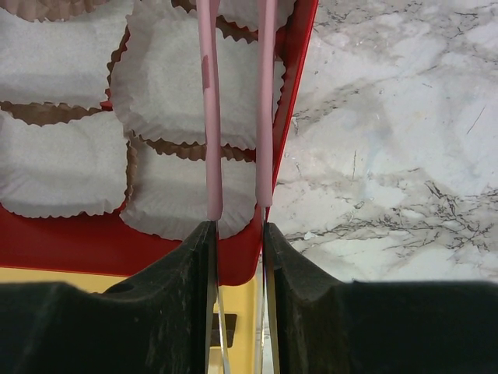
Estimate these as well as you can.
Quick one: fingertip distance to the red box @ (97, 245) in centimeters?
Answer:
8.9 cm
